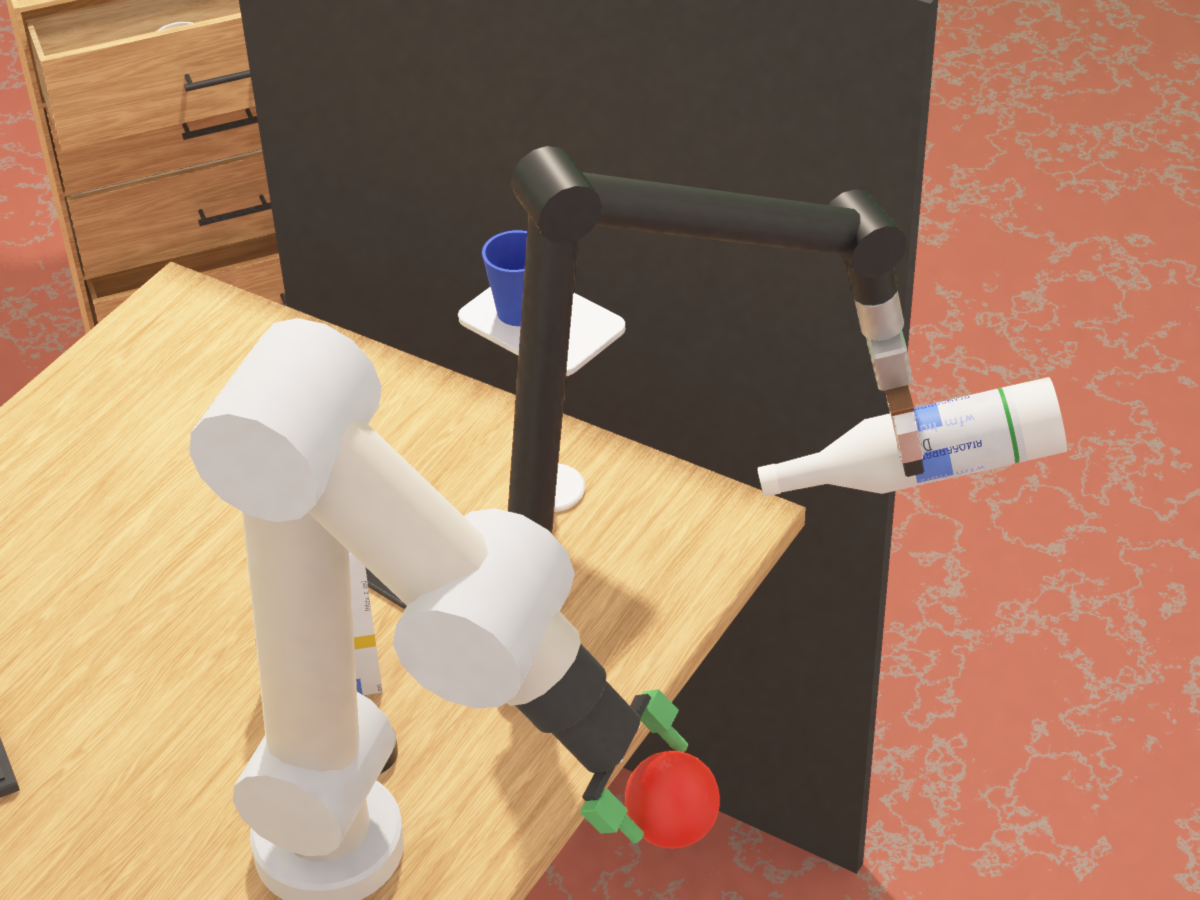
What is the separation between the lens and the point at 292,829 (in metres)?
1.979

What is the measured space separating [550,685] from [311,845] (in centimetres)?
36.4

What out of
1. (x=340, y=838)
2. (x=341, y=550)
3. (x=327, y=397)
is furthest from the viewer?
(x=340, y=838)

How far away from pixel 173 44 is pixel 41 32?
234 mm

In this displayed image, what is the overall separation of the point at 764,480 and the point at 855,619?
603 mm

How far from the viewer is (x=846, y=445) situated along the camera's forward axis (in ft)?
7.307

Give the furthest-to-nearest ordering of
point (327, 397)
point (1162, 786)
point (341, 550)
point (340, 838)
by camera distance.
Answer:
1. point (1162, 786)
2. point (340, 838)
3. point (341, 550)
4. point (327, 397)

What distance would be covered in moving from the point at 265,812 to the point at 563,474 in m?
0.603

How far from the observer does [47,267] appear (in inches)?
164.80

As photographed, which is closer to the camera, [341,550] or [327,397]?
[327,397]

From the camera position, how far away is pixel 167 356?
2.614 meters

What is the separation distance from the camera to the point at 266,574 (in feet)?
5.829

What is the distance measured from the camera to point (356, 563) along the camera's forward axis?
2.099 m

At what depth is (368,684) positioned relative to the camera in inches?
87.20

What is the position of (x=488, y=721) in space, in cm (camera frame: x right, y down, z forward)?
(-10.9, 26.6, 219.6)

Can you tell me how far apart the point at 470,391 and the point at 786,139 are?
468mm

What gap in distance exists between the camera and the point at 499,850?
2.082 m

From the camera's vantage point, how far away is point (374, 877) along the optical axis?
203.5 cm

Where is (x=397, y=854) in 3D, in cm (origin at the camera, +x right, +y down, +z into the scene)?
(-18.6, 37.1, 206.0)

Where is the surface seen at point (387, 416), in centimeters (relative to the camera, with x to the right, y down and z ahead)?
(-23.9, -3.8, 252.7)

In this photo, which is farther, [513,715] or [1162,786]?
[1162,786]

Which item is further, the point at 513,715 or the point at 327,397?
the point at 513,715

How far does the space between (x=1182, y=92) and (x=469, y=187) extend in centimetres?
228.1
